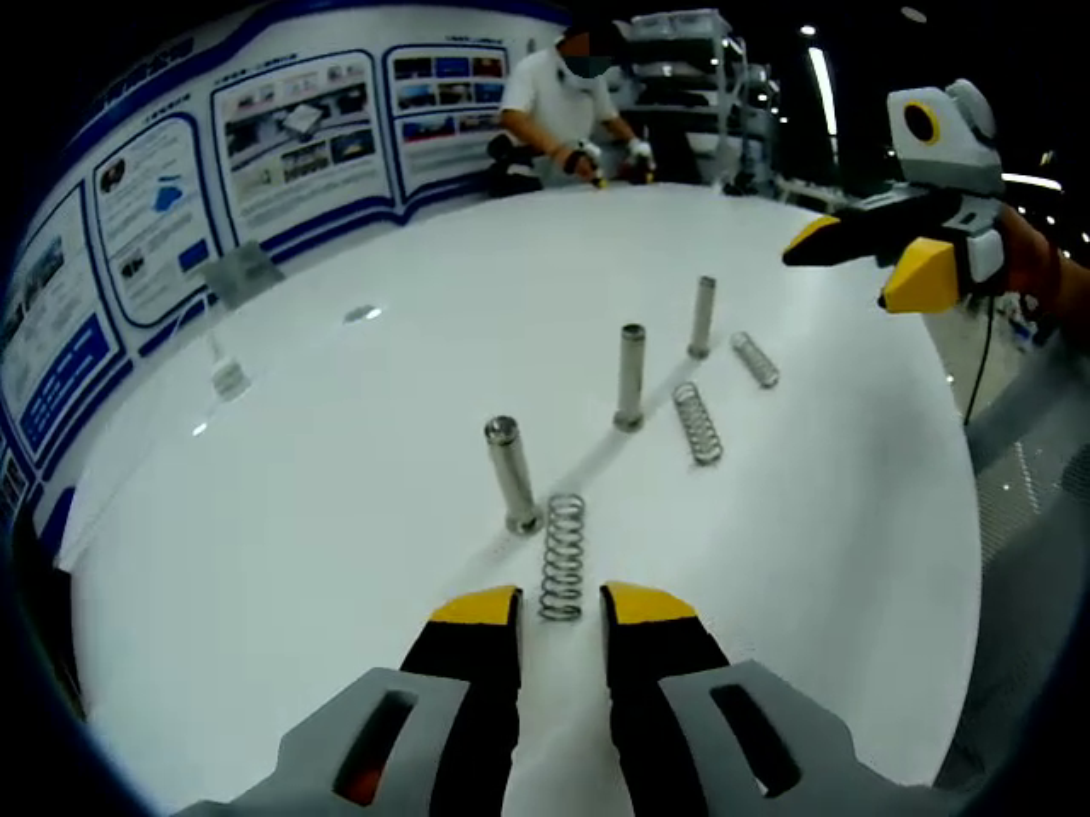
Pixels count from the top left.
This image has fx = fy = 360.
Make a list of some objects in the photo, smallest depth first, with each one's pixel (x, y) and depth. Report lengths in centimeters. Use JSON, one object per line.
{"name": "metal pin", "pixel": [501, 433], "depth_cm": 11.7}
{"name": "metal spring", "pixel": [566, 518], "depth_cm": 15.5}
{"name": "metal spring", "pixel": [705, 445], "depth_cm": 17.8}
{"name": "metal pin", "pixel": [629, 417], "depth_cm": 18.9}
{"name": "metal spring", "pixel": [763, 370], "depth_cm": 21.2}
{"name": "metal pin", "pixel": [699, 348], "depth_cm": 23.7}

